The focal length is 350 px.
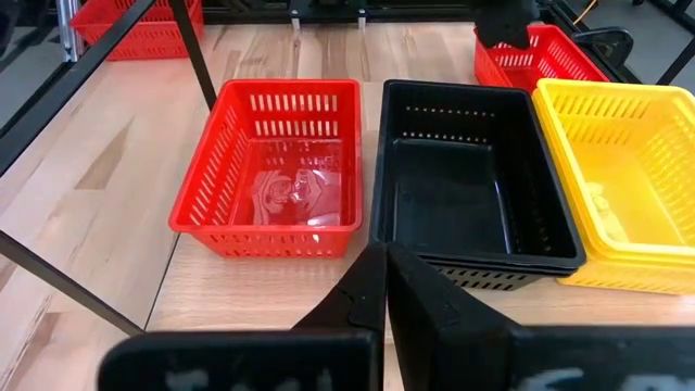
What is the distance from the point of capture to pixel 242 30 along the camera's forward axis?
1.837ft

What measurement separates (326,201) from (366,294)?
0.258 metres

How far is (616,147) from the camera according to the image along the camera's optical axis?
0.323 m

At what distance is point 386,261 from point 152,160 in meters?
0.371

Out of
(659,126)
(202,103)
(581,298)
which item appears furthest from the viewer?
(202,103)

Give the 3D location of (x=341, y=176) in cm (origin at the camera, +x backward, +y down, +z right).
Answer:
(-34.2, -1.8, -1.3)

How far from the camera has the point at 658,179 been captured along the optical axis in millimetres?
304

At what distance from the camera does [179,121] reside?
41.9cm

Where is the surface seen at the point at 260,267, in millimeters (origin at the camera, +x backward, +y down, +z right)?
(-301, 62, -81)

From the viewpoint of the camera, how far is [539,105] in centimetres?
29.7

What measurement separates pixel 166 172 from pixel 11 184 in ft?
0.499

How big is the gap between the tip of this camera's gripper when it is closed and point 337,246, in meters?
0.168

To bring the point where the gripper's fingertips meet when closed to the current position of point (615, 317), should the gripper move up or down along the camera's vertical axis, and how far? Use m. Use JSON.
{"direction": "down", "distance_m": 0.067}

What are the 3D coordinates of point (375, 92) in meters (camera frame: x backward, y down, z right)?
(-0.462, -0.134, 0.026)

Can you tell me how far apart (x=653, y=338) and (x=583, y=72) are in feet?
1.599

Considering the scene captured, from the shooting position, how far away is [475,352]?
0.046 meters

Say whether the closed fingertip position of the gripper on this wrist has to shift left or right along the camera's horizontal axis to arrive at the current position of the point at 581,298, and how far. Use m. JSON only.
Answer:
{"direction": "right", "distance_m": 0.152}

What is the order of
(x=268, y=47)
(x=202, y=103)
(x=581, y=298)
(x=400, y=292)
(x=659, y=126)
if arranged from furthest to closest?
(x=268, y=47) → (x=202, y=103) → (x=659, y=126) → (x=581, y=298) → (x=400, y=292)

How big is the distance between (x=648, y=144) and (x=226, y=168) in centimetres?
37.4

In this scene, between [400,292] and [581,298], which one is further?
[581,298]

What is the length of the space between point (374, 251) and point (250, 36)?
55.1cm

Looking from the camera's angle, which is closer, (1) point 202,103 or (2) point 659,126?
(2) point 659,126

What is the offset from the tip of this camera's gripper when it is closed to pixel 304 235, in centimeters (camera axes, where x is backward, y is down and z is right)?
(-14.2, 1.0, -4.7)

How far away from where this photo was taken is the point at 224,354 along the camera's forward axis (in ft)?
0.115

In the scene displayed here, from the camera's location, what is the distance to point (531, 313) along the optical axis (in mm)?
248

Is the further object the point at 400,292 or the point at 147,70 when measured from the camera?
the point at 147,70

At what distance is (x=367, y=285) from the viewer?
7.5cm
